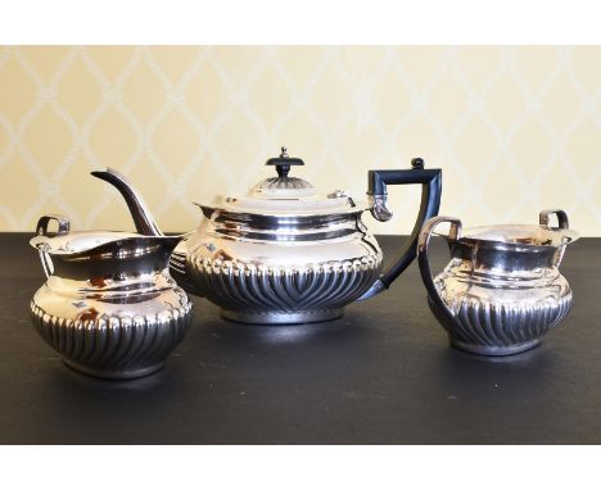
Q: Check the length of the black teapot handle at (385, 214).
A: Approximately 105 mm.
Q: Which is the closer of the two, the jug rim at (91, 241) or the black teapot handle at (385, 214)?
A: The jug rim.
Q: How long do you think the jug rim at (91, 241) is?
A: Approximately 104 mm.
